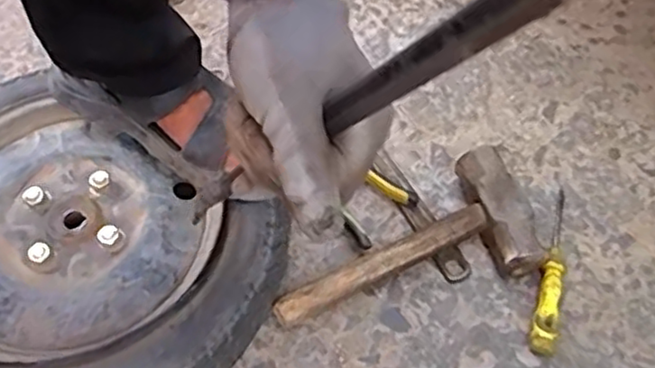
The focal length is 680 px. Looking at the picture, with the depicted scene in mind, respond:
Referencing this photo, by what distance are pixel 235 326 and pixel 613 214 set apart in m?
0.46

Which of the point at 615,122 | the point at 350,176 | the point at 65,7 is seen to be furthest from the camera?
the point at 615,122

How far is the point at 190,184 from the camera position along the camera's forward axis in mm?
716

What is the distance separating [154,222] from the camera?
2.313 feet

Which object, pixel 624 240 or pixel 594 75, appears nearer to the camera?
pixel 624 240

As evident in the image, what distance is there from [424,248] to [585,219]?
0.21 meters

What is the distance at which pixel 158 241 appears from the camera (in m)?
0.70

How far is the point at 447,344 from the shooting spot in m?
0.70

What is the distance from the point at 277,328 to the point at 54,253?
0.24m

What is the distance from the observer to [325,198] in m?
0.30

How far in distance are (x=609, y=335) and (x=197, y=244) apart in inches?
17.32

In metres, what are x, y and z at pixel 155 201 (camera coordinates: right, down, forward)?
(-0.182, 0.019, 0.719)

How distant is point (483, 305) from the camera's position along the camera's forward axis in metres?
0.72

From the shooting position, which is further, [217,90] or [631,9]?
[631,9]

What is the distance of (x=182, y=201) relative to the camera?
2.360 ft

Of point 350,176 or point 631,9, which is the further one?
point 631,9

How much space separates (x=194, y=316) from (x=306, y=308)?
4.76 inches

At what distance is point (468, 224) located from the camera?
740mm

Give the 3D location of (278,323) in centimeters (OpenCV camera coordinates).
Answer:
(-5.1, 14.5, 70.3)

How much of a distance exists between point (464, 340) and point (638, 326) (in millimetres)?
189

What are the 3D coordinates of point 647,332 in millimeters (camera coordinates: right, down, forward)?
(337, 156, 713)

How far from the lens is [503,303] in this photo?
0.72 meters

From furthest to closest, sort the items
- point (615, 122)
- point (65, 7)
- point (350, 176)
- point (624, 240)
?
point (615, 122) > point (624, 240) > point (65, 7) > point (350, 176)
